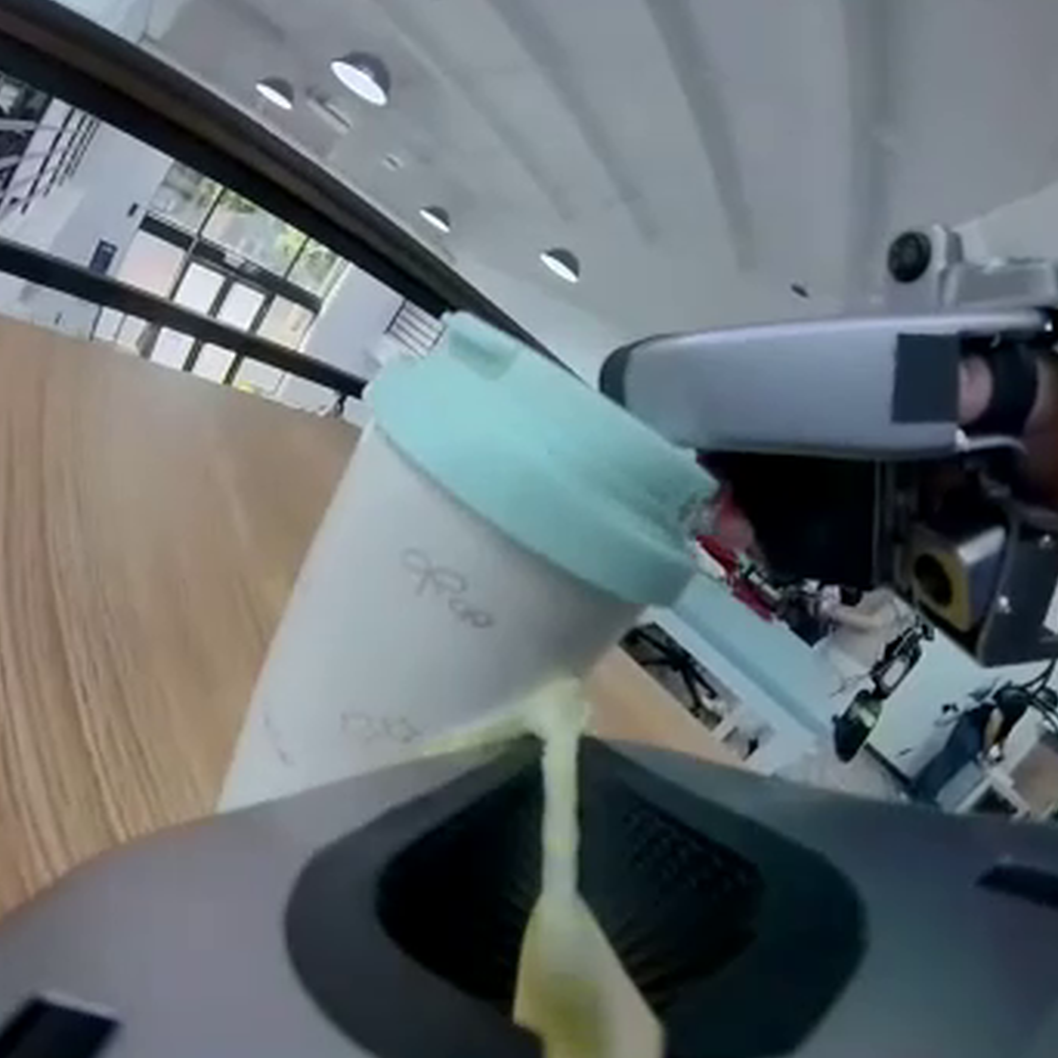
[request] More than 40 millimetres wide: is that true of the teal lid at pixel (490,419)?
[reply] No
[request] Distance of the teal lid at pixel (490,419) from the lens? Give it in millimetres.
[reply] 78 millimetres
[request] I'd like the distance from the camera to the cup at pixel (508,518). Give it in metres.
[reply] 0.077 metres
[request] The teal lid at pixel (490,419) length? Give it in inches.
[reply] 2.6 inches
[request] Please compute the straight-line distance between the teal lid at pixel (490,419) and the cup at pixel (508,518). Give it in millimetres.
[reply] 17 millimetres
